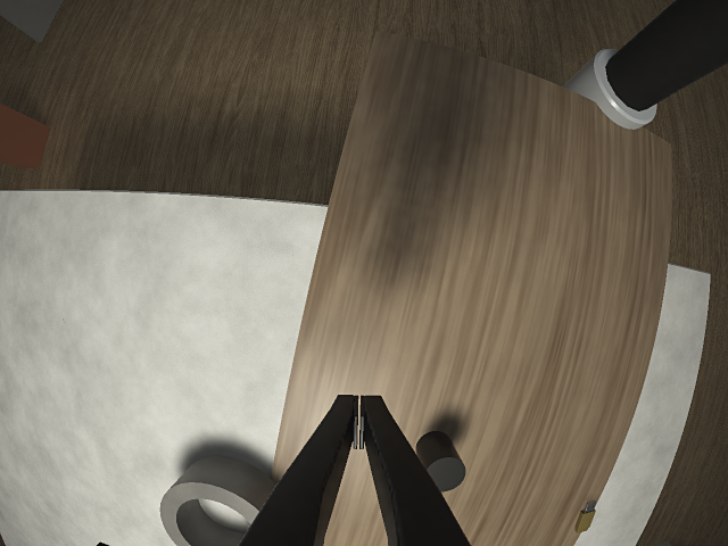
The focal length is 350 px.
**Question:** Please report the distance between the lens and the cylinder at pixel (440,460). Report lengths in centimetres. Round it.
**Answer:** 22 centimetres

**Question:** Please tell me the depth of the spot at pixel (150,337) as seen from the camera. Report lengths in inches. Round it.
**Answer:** 11 inches

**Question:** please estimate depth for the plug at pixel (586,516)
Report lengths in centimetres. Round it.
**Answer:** 26 centimetres

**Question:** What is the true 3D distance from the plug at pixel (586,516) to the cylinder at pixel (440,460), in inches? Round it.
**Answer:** 9 inches

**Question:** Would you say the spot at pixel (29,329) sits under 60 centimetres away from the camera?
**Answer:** yes

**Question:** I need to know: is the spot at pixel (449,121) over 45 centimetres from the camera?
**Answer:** no

